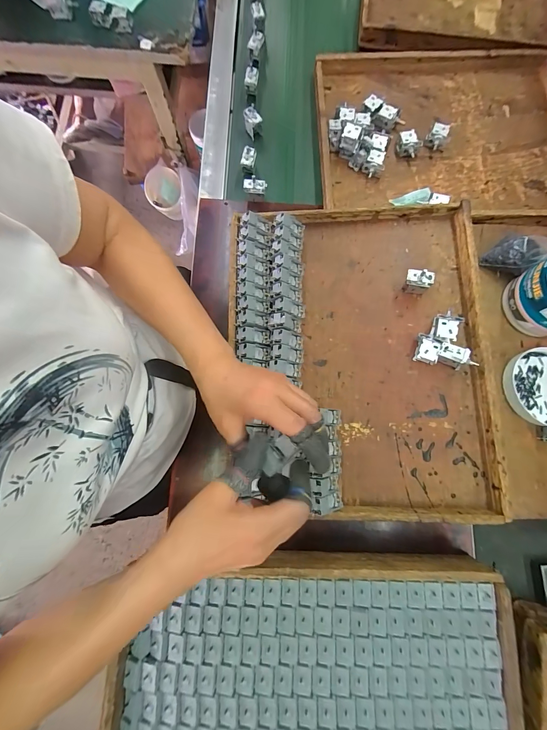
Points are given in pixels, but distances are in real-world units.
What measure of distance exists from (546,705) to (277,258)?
2.253 ft

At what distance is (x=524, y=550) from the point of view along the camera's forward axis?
0.428 m

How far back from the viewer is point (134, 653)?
0.374m

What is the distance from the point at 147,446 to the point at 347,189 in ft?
1.847

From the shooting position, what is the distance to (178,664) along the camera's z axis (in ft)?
1.195

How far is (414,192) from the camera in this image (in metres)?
0.537

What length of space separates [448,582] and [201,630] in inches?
12.72

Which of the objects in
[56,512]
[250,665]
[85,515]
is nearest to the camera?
[56,512]

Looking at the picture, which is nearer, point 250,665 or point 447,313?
point 250,665

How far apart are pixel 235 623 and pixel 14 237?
460mm

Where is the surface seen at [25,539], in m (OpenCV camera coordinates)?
(-0.165, 0.117, 0.205)

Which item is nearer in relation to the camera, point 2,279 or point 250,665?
point 2,279

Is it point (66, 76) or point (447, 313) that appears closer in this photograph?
point (447, 313)

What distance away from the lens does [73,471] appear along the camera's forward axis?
0.228 metres

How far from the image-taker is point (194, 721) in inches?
13.84

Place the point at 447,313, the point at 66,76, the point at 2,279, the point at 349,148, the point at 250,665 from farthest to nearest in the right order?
the point at 66,76 > the point at 349,148 > the point at 447,313 > the point at 250,665 > the point at 2,279

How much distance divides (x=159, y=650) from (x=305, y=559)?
0.210m

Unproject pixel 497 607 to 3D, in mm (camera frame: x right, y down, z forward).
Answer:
(288, 309, 345)

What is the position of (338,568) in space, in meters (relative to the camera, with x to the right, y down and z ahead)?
(0.089, 0.271, 0.377)

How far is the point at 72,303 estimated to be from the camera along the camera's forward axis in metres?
0.223

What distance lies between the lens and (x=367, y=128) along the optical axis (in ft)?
1.774

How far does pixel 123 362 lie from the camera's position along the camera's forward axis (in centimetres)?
25.7

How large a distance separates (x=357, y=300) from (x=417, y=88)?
0.488 metres
